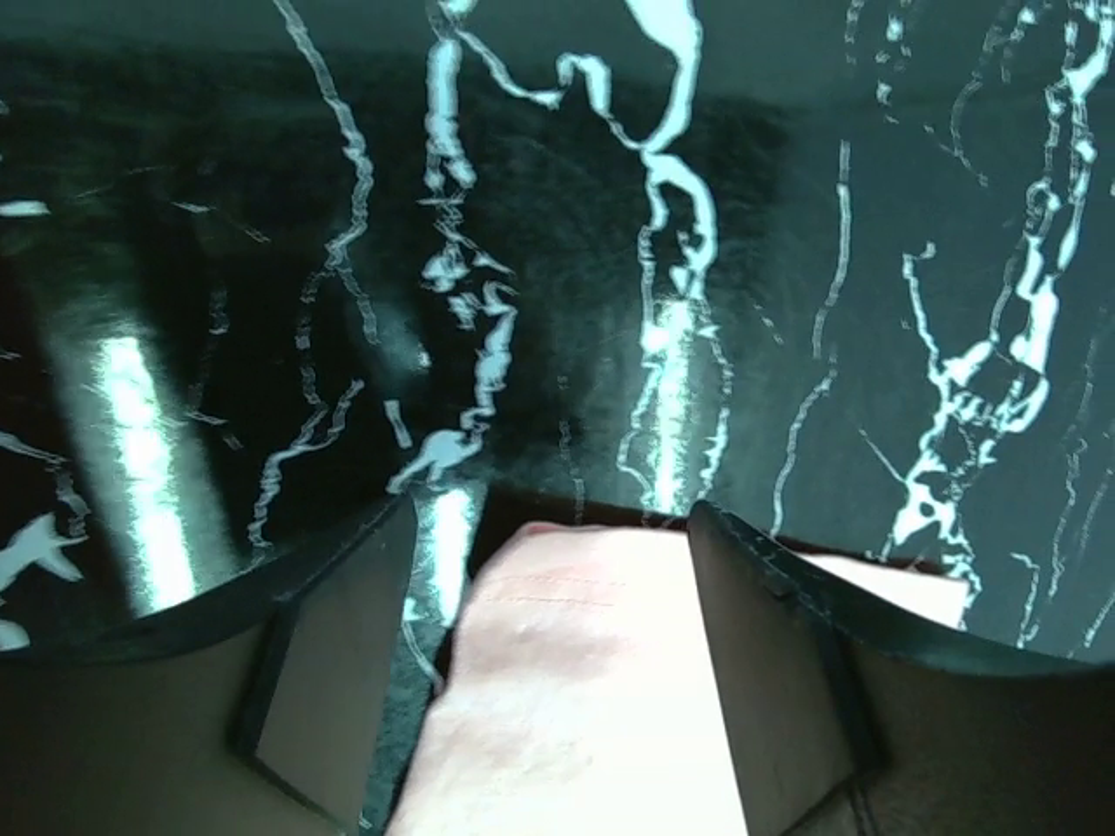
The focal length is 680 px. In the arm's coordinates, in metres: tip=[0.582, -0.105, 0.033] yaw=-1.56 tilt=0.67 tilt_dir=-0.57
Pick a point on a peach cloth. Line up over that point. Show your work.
Peach cloth: pixel (575, 721)
Where the gripper would land: (525, 484)
Gap right in the image ≈ 0.015 m
Gap up in the image ≈ -0.077 m
Image right, in the arm's axes = (cos(yaw), sin(yaw)) = (cos(-1.56), sin(-1.56)) = (0.011, -1.000)
Image up, in the arm's axes = (-sin(yaw), cos(yaw)) = (1.000, 0.011)
Move = gap right * image right + gap up * image up = 0.015 * (0.011, -1.000) + (-0.077) * (1.000, 0.011) = (-0.077, -0.016) m
New position = tip + move = (0.582, -0.105) + (-0.077, -0.016) = (0.505, -0.121) m
Distance to move = sqrt((-0.077)^2 + (-0.016)^2) = 0.079 m
Lined up already (within 0.02 m)? 0.079 >= 0.02, so no
